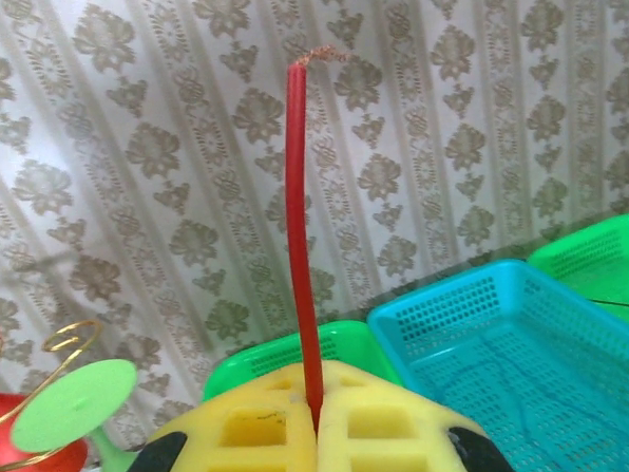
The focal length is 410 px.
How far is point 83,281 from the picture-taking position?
0.555 m

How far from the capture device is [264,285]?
62.3 centimetres

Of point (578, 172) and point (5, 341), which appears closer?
point (5, 341)

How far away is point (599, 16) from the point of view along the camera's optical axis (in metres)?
0.596

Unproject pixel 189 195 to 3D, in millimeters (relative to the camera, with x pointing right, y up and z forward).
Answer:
(-168, 54, 549)

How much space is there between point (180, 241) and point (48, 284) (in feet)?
0.606

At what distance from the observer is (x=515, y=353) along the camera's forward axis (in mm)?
615

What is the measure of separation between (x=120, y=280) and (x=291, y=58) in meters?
0.378

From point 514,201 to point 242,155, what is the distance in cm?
44.7

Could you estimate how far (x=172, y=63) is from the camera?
19.22 inches

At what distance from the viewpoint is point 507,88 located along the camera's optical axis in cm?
60.2

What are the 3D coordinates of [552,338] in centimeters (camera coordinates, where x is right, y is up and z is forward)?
(34.0, -14.6, 58.8)

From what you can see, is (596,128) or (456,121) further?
(596,128)

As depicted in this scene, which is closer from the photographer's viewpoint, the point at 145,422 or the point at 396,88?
the point at 396,88

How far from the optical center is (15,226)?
20.07 inches

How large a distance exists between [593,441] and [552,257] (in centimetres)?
28.6

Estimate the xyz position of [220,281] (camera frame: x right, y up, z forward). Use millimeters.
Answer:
(-139, -67, 604)

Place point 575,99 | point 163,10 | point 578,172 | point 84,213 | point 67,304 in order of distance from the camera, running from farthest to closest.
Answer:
1. point 578,172
2. point 575,99
3. point 67,304
4. point 84,213
5. point 163,10

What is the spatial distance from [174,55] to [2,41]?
0.180m

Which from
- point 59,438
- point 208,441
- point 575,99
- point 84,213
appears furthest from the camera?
point 575,99

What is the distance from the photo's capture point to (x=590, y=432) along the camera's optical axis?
48.4cm

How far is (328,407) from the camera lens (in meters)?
0.071

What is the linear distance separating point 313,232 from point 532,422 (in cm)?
37.5
